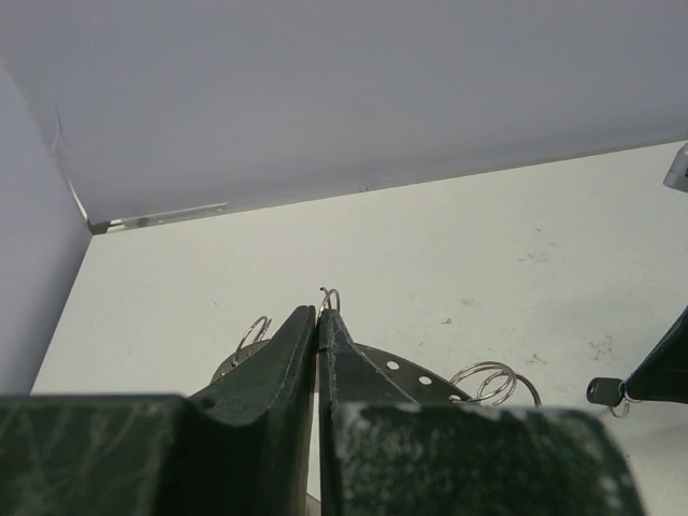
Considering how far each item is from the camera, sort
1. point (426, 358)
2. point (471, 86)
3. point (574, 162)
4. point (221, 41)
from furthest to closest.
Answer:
point (574, 162) → point (471, 86) → point (221, 41) → point (426, 358)

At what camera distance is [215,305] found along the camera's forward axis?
555 mm

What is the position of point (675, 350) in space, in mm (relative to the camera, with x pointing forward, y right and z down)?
(298, 212, 60)

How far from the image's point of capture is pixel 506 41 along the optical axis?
25.64 inches

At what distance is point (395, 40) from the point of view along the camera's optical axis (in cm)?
62.5

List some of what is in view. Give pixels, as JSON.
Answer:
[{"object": "keyring", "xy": [489, 367]}]

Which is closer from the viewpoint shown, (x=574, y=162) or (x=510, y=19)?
(x=510, y=19)

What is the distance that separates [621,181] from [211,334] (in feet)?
2.013

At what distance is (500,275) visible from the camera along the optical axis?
553 mm

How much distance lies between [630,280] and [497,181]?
0.819ft

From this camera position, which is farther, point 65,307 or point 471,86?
point 471,86

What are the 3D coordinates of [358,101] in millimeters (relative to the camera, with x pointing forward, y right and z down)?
(673, 20, -225)

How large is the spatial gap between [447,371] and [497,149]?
1.464ft

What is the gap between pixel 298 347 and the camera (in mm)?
105

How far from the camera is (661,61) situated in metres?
0.711

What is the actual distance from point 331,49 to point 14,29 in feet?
1.257

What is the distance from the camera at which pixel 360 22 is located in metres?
0.603

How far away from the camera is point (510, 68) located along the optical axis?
677 mm
